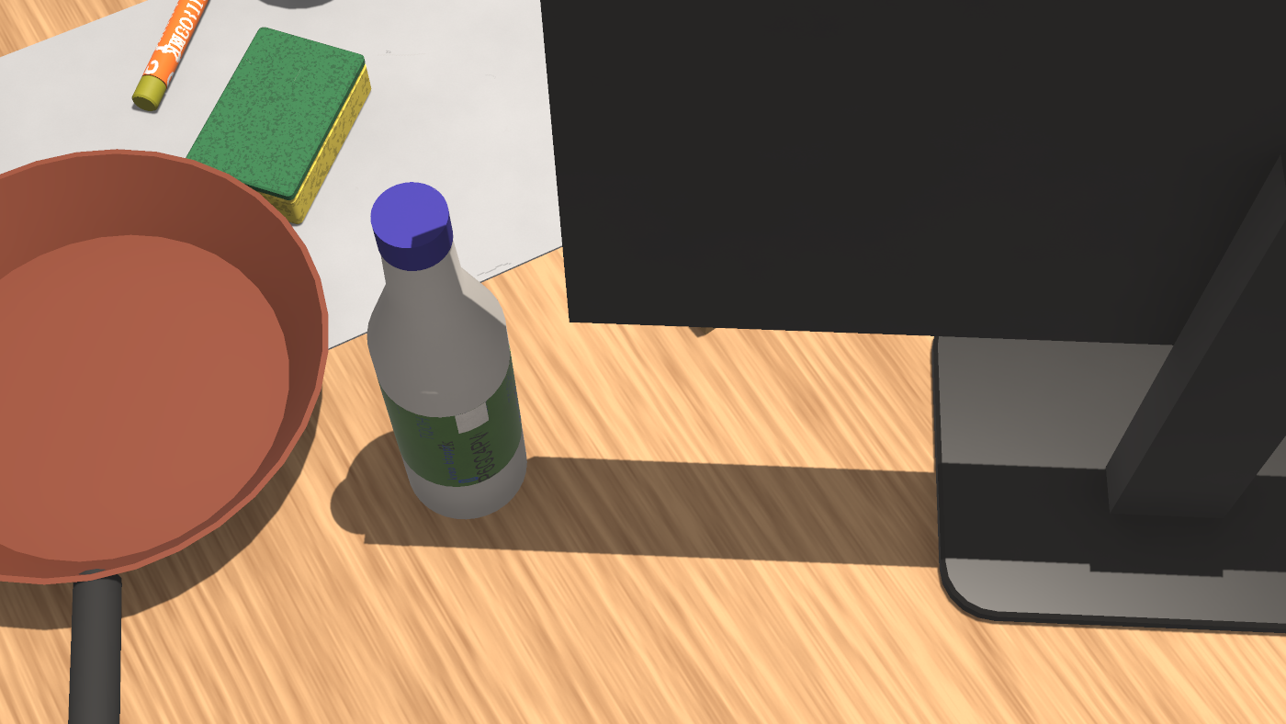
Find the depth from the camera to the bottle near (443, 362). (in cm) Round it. About 72 cm
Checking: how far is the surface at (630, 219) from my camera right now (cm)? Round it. About 68 cm
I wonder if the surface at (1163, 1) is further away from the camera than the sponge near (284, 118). No
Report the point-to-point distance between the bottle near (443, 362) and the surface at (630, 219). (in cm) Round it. About 11 cm
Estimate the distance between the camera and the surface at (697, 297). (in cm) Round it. About 73 cm
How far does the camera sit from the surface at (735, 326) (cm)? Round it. About 75 cm
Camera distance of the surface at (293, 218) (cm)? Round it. About 93 cm
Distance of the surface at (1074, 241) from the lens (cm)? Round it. About 68 cm
